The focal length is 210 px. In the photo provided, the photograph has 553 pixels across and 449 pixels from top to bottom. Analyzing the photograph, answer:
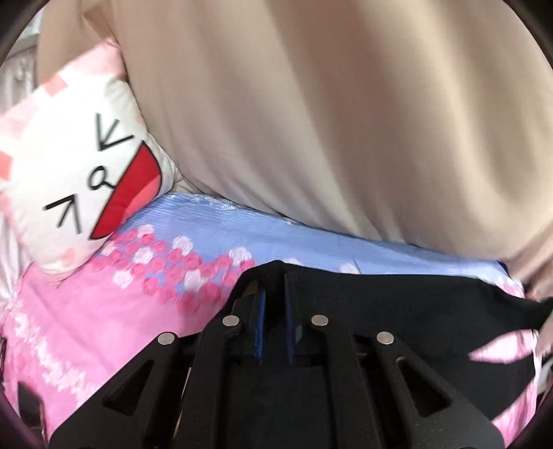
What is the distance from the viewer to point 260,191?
385mm

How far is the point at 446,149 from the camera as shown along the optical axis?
7.28 inches

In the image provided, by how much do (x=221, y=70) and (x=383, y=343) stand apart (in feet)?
1.028

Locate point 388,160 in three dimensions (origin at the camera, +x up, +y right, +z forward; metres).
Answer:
(0.086, 0.150, 0.245)

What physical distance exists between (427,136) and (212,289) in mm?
355

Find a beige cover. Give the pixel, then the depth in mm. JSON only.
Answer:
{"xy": [328, 121], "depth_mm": 245}

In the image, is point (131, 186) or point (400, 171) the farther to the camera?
point (131, 186)

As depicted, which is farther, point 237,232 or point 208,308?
point 237,232

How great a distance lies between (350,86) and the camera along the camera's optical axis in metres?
0.191

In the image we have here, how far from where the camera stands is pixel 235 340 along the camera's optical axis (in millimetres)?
68

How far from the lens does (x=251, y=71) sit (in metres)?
0.215

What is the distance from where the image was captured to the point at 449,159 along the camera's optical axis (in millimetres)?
192

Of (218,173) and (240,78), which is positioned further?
(218,173)

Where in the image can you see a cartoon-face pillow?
[86, 180]

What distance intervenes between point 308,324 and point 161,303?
26.8 cm

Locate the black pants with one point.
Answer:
(397, 311)

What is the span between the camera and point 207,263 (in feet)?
1.084

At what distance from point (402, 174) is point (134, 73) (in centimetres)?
46.5

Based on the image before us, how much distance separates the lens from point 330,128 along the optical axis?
0.253 meters

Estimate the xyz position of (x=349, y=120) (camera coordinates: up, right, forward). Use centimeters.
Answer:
(13.0, 9.3, 22.8)

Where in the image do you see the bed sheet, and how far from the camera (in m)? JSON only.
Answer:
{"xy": [104, 311], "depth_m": 0.223}
